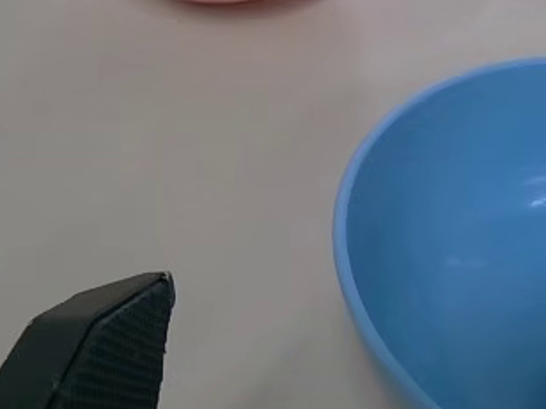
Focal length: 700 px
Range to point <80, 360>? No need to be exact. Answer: 3 in.
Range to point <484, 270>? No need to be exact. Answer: 8 in.
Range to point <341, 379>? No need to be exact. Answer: 7 in.
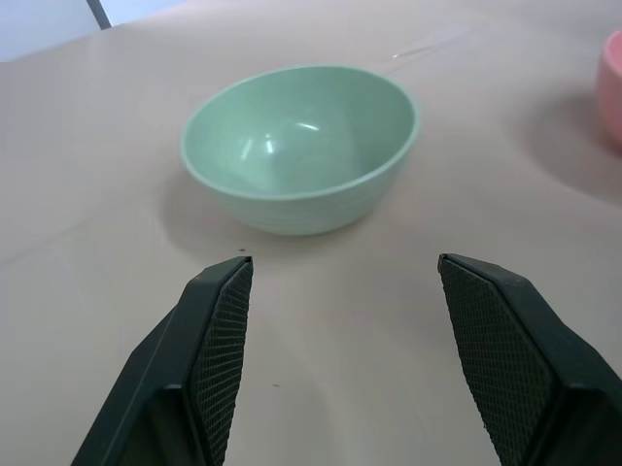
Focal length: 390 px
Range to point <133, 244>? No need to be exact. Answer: 10 in.
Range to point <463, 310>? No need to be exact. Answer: 4 in.
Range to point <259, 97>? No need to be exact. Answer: 11 in.
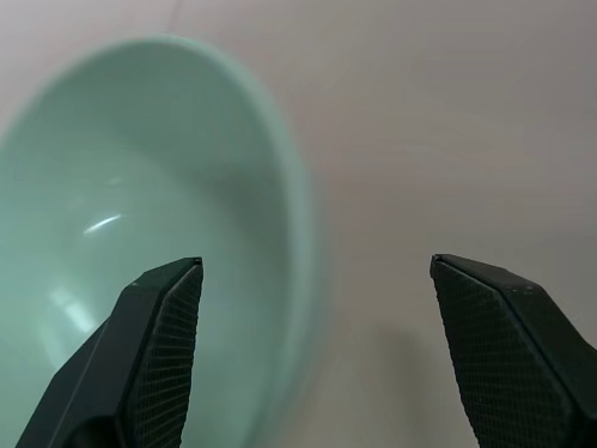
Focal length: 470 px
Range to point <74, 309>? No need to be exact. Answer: 7 in.
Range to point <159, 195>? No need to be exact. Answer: 7 in.
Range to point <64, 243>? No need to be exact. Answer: 7 in.
